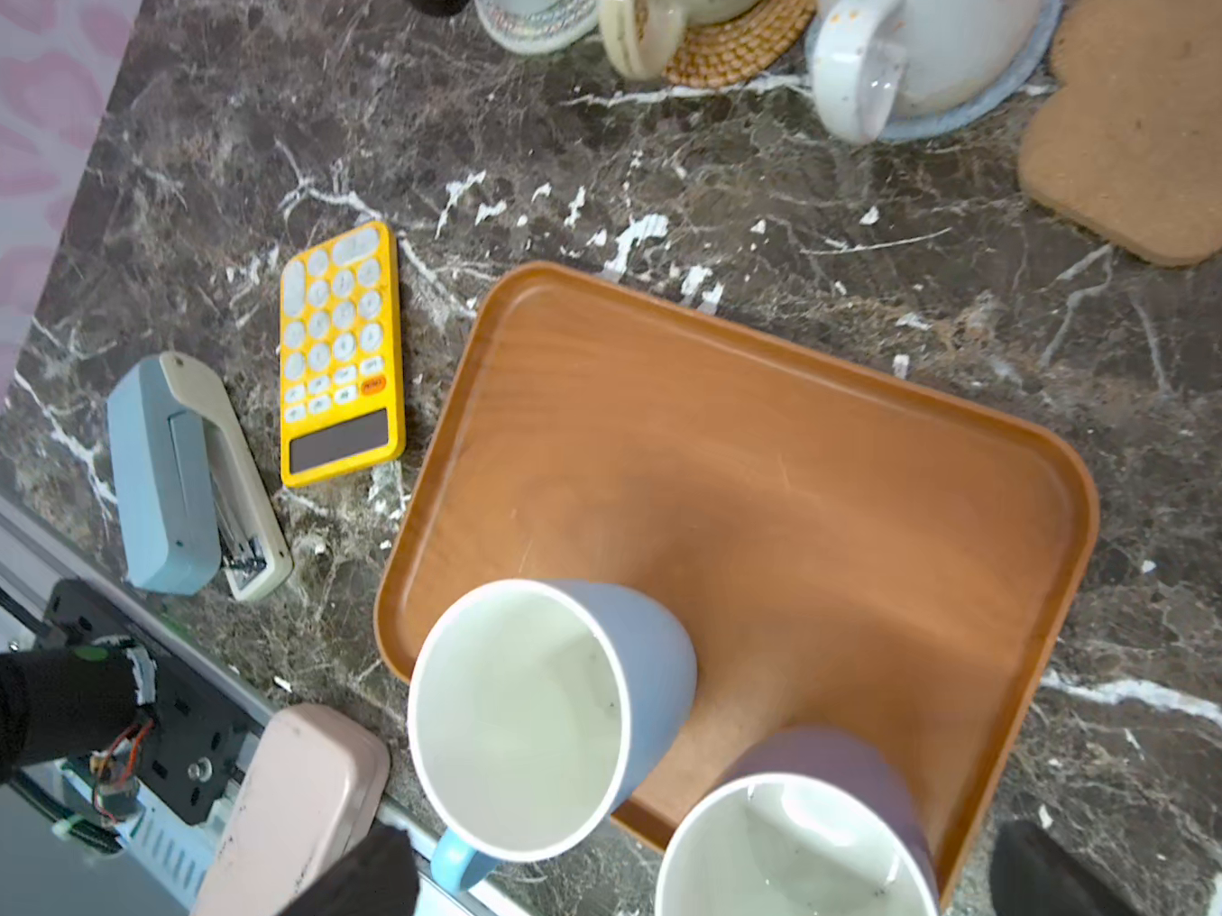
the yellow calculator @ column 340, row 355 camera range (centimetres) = 35.3
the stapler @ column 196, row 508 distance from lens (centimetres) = 33.9
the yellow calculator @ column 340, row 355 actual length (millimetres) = 139
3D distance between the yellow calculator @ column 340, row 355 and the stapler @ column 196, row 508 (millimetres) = 111
